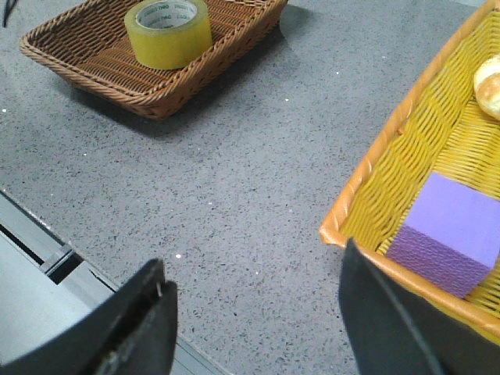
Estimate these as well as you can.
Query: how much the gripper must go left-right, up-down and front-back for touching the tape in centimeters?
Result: left 10.3 cm / up 7.3 cm / forward 41.3 cm
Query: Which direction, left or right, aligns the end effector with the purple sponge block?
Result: right
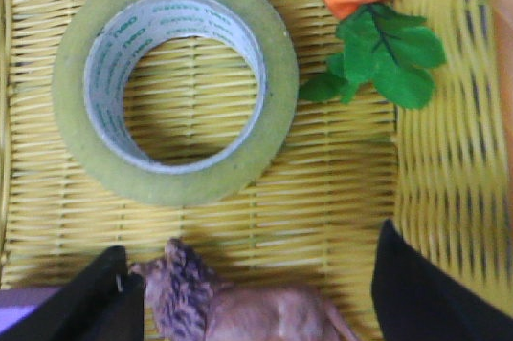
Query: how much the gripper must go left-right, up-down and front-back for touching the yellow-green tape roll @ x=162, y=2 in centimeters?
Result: left 4.2 cm / up 5.7 cm / forward 13.1 cm
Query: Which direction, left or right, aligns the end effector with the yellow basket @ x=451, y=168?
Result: right
